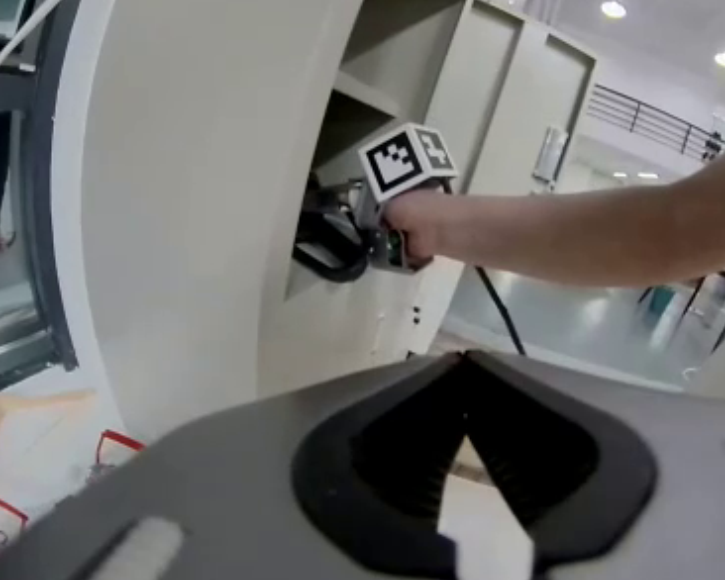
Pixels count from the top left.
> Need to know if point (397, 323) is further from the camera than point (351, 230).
yep
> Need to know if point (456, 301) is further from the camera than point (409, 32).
yep
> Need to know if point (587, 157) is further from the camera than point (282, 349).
yep
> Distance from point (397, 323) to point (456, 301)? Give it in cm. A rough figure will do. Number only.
115
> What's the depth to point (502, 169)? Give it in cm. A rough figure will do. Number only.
40
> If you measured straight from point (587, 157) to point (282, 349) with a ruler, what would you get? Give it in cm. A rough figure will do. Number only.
688
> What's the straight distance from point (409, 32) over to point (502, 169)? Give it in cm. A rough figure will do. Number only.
27
